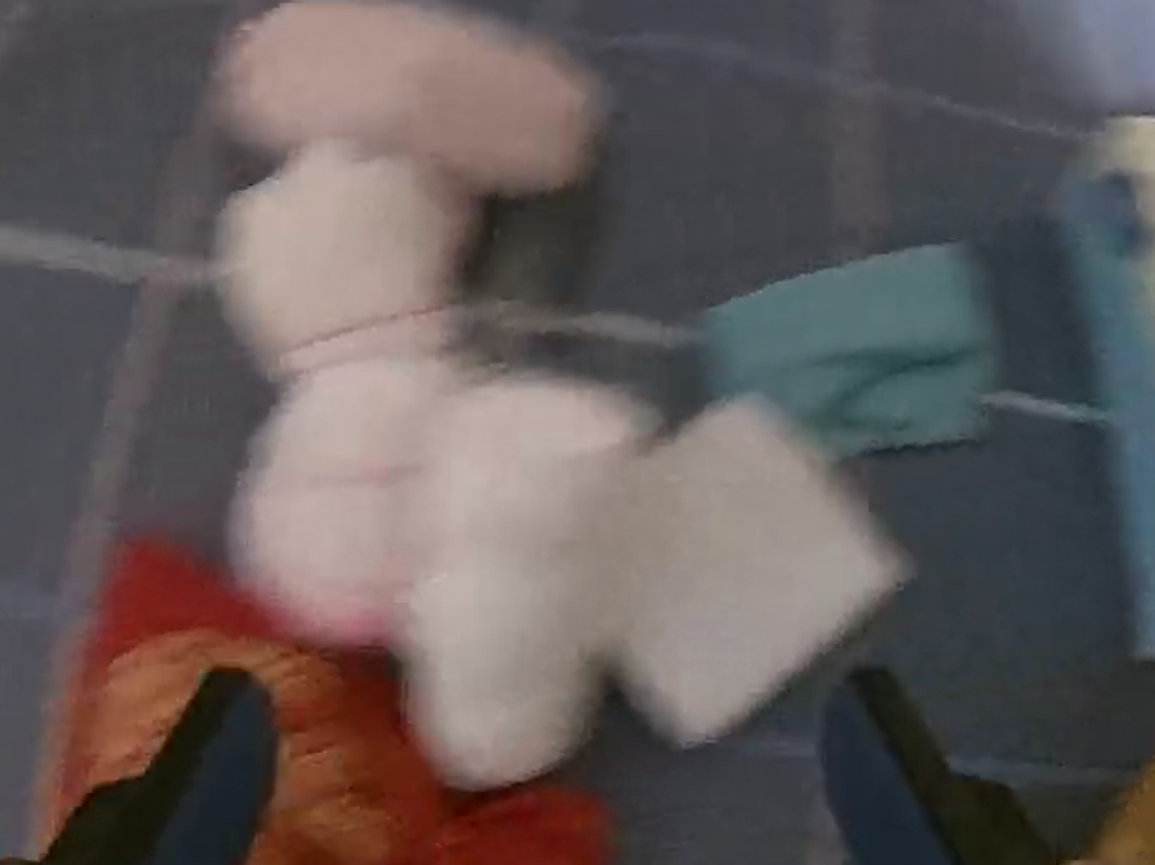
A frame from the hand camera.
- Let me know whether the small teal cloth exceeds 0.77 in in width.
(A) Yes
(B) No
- A
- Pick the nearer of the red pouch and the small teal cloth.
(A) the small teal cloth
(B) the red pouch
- B
